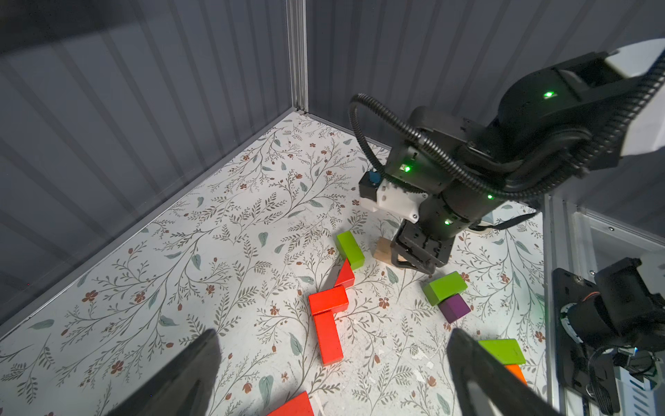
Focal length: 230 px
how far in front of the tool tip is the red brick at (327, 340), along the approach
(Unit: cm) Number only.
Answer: 15.1
